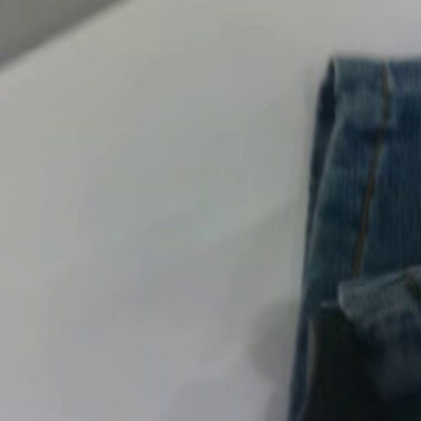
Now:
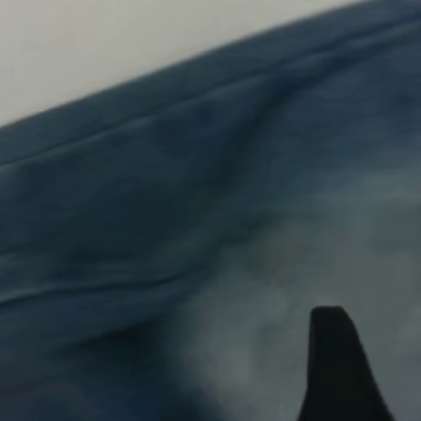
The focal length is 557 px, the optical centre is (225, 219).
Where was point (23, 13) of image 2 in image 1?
out of view
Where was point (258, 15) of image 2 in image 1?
out of view
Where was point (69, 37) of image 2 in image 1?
out of view
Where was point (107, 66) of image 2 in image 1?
out of view
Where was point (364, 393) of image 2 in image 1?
on the gripper
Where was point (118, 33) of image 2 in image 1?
out of view
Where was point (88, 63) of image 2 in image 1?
out of view
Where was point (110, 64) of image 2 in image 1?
out of view
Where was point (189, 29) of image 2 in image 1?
out of view
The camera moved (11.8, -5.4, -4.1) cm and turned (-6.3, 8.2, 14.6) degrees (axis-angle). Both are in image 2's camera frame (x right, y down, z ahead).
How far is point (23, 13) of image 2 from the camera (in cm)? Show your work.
Match in image 1: out of view, so can't triangulate
Estimated depth ≈ 24.0 cm
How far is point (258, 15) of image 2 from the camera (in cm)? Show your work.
Match in image 1: out of view, so can't triangulate
Estimated depth ≈ 23.2 cm
